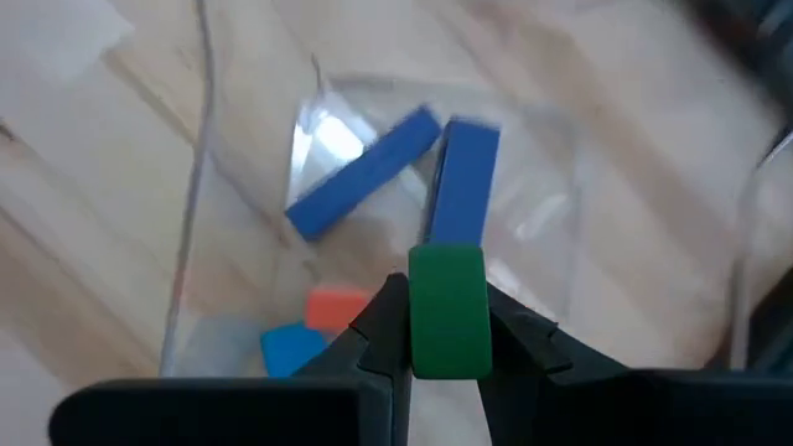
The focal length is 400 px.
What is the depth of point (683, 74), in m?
0.22
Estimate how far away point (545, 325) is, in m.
0.08
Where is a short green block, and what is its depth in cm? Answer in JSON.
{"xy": [447, 309], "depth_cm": 7.9}
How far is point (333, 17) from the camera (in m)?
0.20
